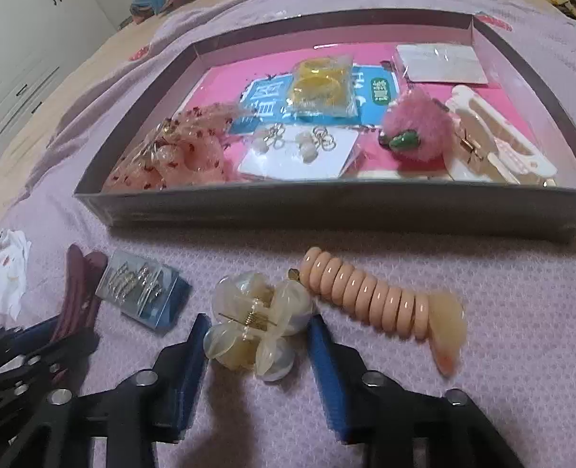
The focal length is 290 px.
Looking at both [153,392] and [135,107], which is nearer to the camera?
[153,392]

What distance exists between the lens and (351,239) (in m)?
0.132

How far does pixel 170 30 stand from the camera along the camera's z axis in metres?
0.417

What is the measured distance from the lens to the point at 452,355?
86mm

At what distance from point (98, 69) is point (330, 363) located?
1007mm

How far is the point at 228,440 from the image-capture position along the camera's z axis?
9.7cm

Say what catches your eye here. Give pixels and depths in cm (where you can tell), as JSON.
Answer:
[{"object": "lilac bedspread", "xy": [500, 281], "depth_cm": 10.3}, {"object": "shallow grey tray", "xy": [338, 219], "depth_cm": 12.7}, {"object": "peach spiral hair tie", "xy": [371, 300]}]

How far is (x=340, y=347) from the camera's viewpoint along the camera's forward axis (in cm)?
9.4

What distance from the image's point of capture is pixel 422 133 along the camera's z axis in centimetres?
12.3

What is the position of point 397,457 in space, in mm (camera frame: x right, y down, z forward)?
(26, 48, 47)

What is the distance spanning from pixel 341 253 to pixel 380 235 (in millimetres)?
20

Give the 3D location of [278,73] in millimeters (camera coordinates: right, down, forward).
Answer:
(-6, -144, 235)

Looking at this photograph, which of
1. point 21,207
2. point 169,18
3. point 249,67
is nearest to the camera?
point 249,67

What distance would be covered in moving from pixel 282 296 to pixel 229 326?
2.3cm

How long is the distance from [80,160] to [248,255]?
27.8 centimetres

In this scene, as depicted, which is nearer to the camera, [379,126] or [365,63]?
[379,126]

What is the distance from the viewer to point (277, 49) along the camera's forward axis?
26.2 centimetres

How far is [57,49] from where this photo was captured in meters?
1.412
